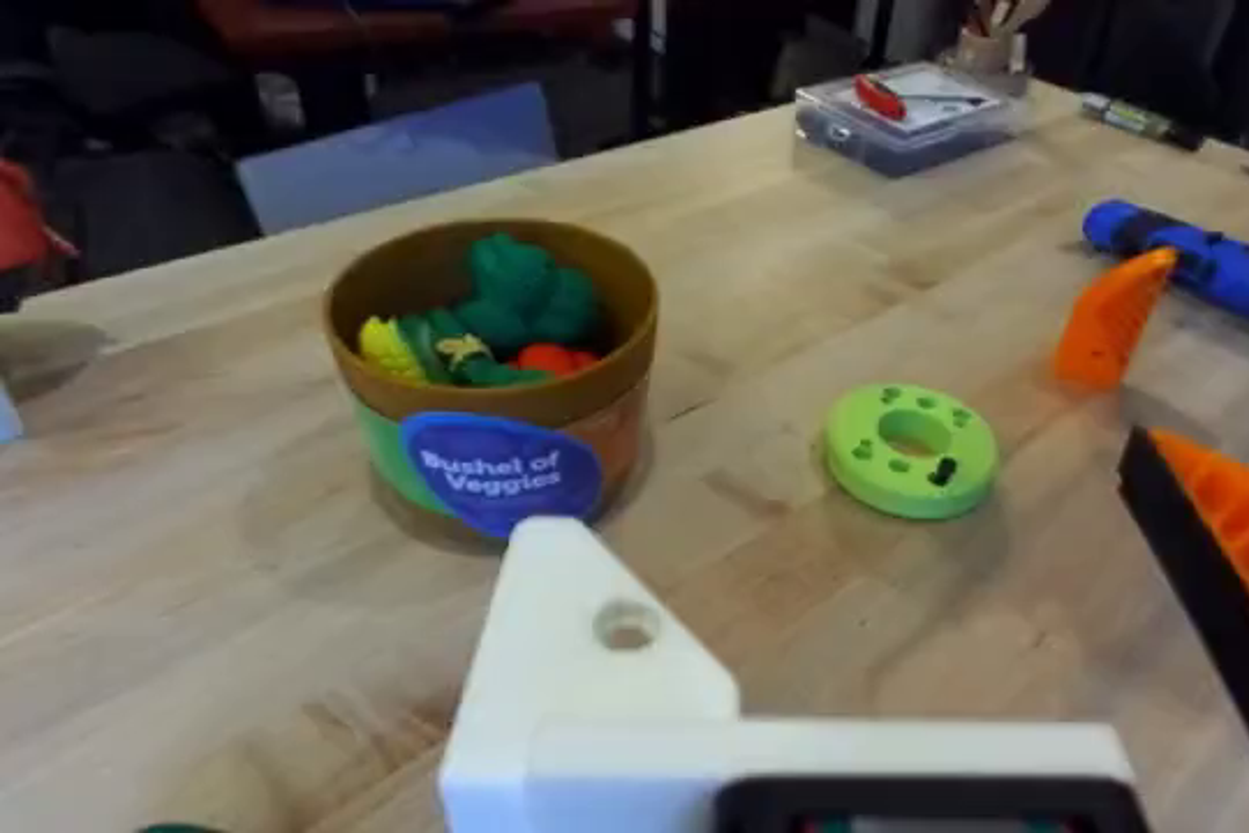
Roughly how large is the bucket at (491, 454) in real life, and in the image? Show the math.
Actual size ≈ 11.5 cm
Edges: (345, 379), (646, 379)
Apparent size = 646 - 345 = 301 px
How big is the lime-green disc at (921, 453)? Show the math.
Actual size ≈ 8.4 cm
Edges: (827, 435), (994, 468)
Apparent size = √((994 - 827)² + (468 - 435)²) = 170 px
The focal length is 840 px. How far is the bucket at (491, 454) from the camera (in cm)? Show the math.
Distance from the camera = focal length × actual size / apparent size = 840 × 11.5 / 301 = 32.1 cm
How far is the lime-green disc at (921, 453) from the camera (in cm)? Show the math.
Distance from the camera = focal length × actual size / apparent size = 840 × 8.4 / 170 = 41.5 cm
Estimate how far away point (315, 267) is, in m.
0.54
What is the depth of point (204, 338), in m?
0.47
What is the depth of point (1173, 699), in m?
0.34
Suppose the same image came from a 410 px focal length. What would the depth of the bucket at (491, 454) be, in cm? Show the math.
Distance from the camera = focal length × actual size / apparent size = 410 × 11.5 / 301 = 15.7 cm
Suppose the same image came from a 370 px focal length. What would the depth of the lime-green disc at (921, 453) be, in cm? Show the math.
Distance from the camera = focal length × actual size / apparent size = 370 × 8.4 / 170 = 18.3 cm
